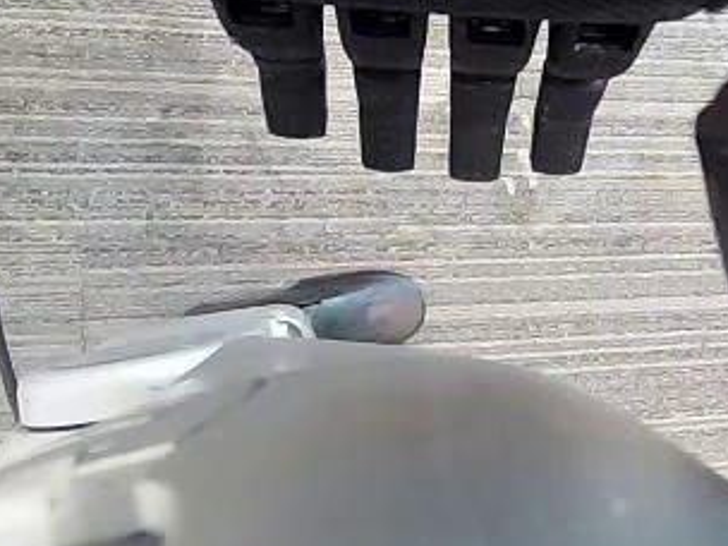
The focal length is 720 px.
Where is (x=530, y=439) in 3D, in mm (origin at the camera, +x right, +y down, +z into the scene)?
(18, 18, 78)

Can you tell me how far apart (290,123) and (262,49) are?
50 mm

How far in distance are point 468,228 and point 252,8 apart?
0.585 m

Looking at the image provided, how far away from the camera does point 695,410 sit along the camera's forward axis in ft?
2.357

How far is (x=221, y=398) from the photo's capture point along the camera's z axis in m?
0.209

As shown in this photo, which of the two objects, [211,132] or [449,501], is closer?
[449,501]

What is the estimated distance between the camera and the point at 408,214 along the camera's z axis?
26.88 inches

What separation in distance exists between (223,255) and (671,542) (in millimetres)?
634

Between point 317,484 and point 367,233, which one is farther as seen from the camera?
point 367,233

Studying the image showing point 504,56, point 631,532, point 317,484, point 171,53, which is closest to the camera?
point 631,532

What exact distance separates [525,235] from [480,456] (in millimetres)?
631

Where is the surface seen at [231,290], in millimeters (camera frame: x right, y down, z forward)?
(-113, 13, 680)

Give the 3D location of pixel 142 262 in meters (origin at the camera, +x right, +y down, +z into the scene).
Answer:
(-0.185, -0.013, 0.674)

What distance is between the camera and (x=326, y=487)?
0.082 metres

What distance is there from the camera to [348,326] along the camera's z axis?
0.600 meters

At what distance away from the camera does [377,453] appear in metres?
0.085

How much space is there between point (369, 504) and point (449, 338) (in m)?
0.625

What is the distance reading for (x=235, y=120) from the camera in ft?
2.181

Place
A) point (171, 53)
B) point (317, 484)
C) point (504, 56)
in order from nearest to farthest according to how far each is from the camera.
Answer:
point (317, 484)
point (504, 56)
point (171, 53)

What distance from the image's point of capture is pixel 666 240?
2.302ft

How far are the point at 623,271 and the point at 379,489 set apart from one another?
67.3 centimetres

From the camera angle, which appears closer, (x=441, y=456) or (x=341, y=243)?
(x=441, y=456)

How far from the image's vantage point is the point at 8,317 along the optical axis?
0.675 metres
